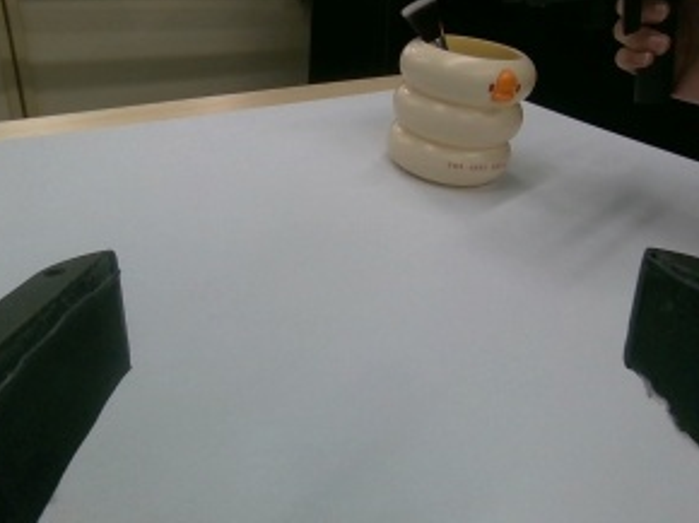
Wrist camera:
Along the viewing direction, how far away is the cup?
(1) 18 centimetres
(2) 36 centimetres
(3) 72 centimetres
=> 2
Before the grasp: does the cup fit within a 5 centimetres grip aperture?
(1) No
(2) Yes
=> 1
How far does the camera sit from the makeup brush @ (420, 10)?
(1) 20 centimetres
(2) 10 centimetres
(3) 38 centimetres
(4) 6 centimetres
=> 3
